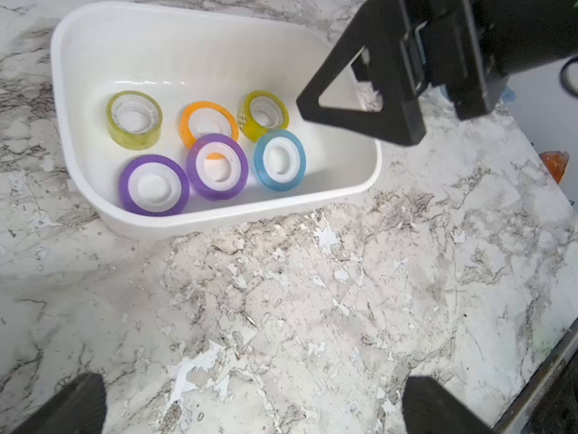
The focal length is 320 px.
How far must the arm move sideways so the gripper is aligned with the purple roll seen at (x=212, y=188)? 0.034 m to the left
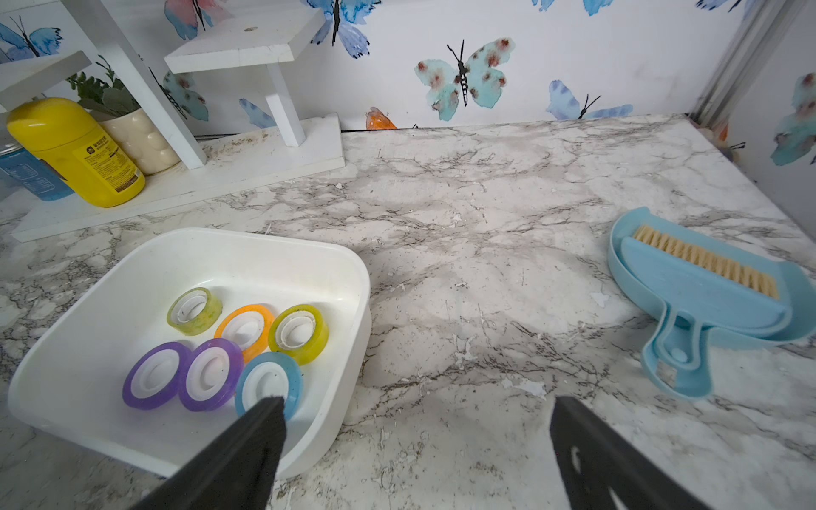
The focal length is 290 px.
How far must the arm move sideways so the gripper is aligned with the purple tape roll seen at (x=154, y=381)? 0.231 m to the left
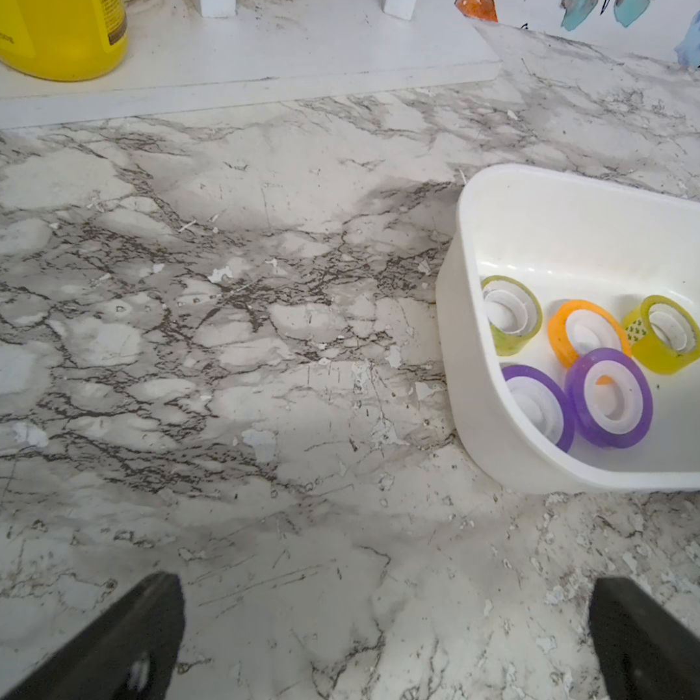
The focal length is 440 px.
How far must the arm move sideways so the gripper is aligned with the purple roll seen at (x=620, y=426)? 0.132 m to the right
